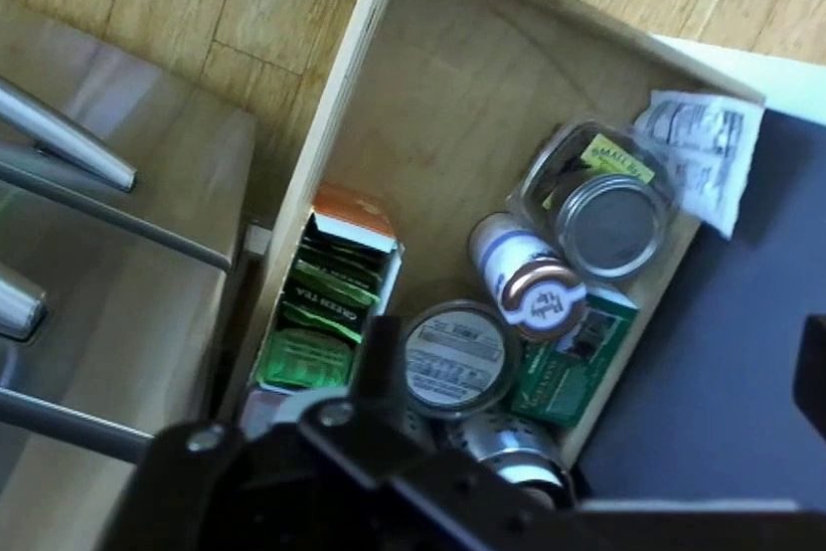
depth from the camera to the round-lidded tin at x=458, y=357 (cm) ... 65.9
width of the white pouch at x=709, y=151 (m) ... 0.098
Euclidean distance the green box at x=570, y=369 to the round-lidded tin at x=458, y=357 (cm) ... 10.3
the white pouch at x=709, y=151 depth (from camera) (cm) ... 61.1
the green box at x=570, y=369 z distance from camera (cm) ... 66.7
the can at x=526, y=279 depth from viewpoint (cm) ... 56.6
